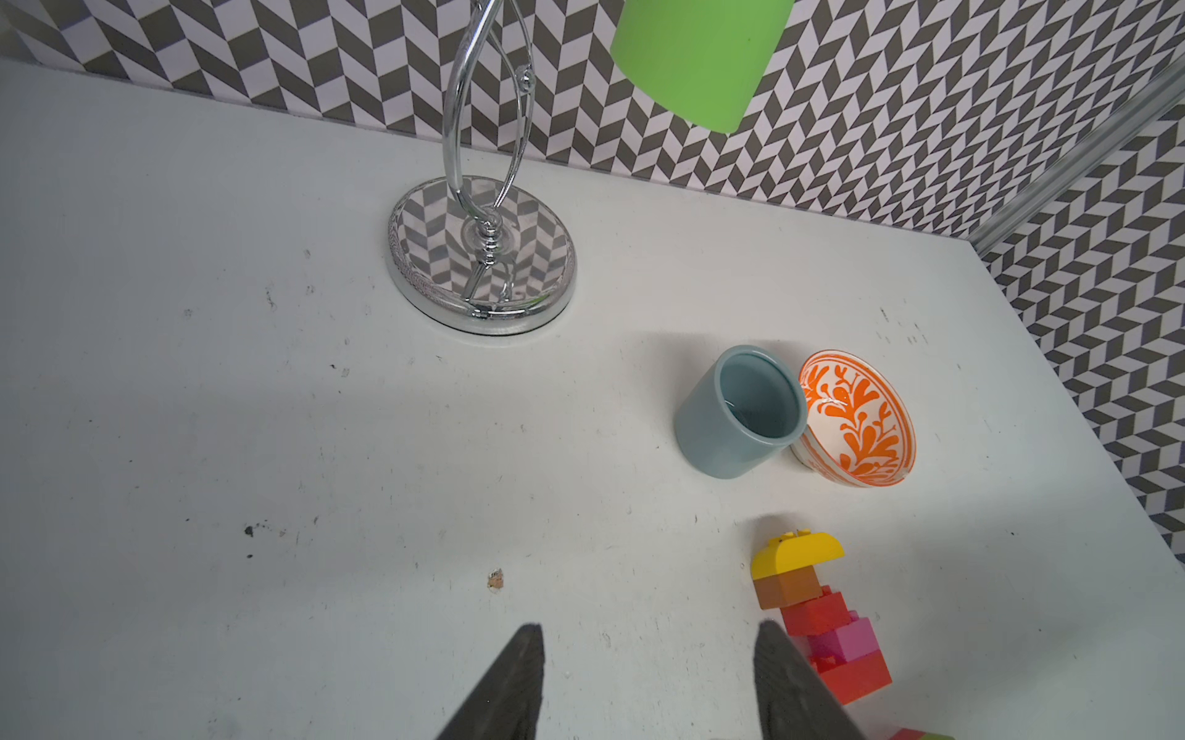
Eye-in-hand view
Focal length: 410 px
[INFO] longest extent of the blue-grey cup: 0.098 metres
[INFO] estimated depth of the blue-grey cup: 0.282 metres
